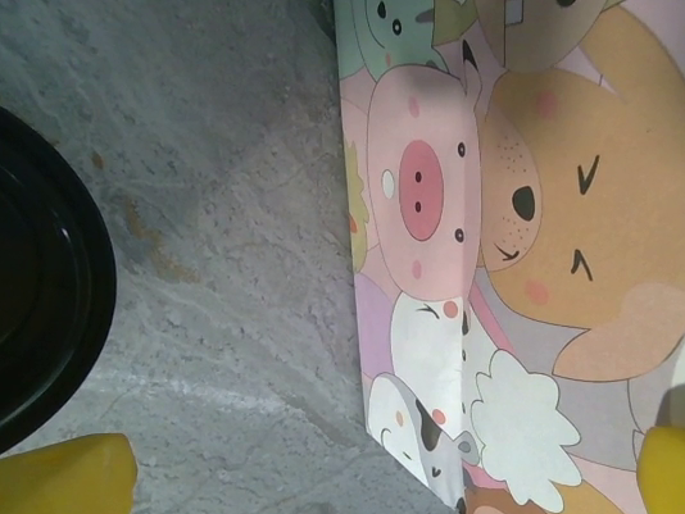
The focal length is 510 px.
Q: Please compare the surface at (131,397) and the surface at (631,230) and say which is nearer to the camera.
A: The surface at (631,230).
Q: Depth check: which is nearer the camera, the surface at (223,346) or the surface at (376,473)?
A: The surface at (223,346).
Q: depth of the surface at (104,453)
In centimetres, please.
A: 8.7 cm.
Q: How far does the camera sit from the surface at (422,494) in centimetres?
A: 24.7 cm.
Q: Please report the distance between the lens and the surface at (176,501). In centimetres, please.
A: 18.2 cm.
